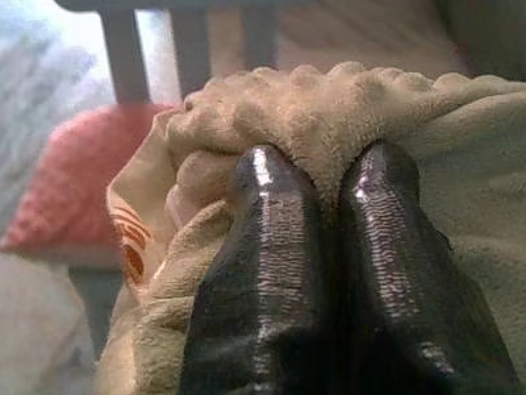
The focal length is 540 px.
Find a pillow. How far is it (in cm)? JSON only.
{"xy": [61, 224], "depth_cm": 52.9}
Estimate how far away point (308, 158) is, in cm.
9.2
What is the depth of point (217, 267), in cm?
6.7
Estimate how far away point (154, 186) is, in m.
0.141
